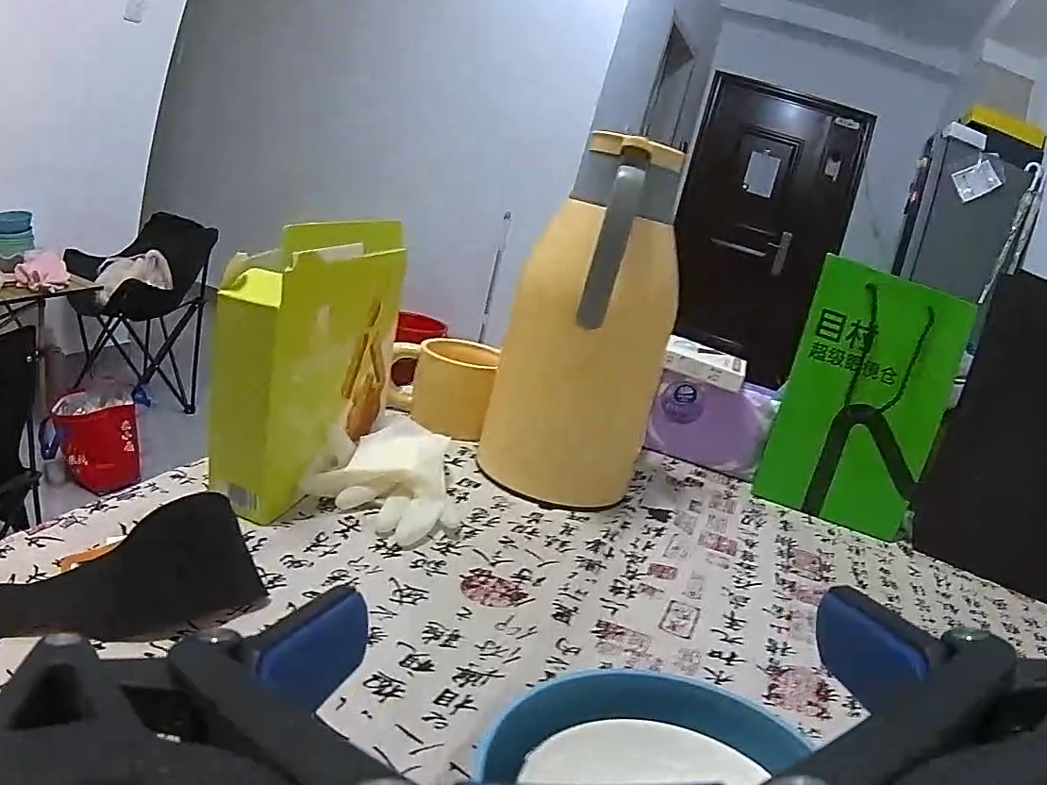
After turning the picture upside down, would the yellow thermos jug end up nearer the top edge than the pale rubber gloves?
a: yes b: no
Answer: b
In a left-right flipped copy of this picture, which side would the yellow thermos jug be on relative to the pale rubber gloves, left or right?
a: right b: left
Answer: b
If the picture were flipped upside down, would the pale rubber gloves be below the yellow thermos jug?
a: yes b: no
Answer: b
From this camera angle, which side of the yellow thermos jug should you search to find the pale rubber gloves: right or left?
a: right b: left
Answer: b
